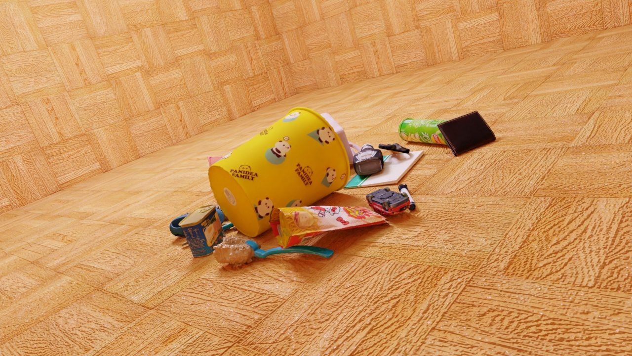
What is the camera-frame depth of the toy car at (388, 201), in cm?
90.0
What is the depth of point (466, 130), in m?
1.137
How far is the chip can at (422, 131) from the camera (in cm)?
127.7
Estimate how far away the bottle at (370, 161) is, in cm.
122.3
